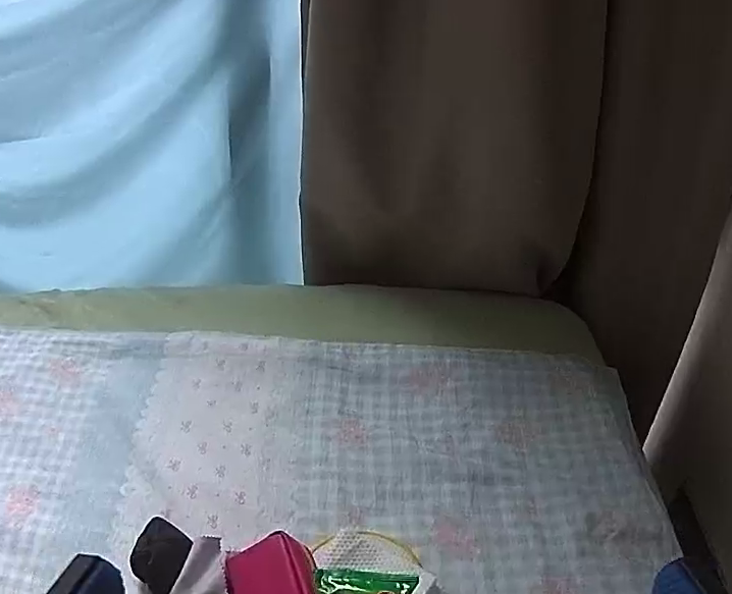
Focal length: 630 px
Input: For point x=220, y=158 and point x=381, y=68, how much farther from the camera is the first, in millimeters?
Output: 293 mm
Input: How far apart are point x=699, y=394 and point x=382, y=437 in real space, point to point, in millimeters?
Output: 477 mm
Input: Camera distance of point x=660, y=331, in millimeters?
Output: 840 mm
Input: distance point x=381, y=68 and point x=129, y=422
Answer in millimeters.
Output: 502 mm
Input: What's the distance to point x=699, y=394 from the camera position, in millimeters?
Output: 787 mm
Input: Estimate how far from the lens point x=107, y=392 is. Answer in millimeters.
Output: 689 mm
